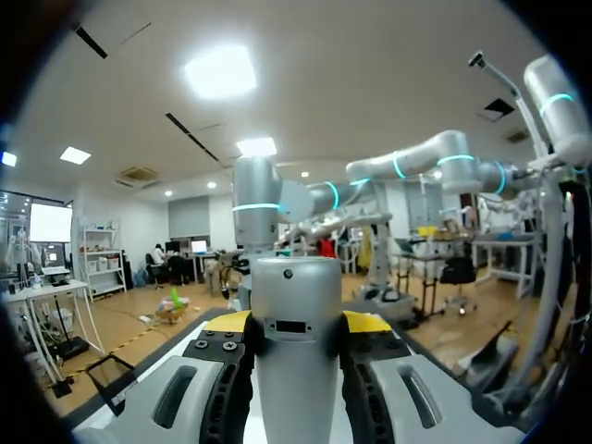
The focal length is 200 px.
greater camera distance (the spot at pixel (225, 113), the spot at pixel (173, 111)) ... spot at pixel (225, 113)
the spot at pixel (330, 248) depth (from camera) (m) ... 4.4
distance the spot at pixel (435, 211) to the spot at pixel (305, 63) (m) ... 4.5
